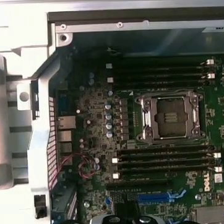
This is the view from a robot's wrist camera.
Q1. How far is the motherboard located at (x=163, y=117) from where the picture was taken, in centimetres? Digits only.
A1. 36.0

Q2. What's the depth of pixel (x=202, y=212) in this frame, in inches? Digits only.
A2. 14.0

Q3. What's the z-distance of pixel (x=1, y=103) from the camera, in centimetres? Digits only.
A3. 37.2

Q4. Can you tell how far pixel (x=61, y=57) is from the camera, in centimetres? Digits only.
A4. 23.3

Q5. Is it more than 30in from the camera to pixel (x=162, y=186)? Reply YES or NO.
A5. NO

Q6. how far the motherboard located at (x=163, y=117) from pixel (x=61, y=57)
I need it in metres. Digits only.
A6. 0.187

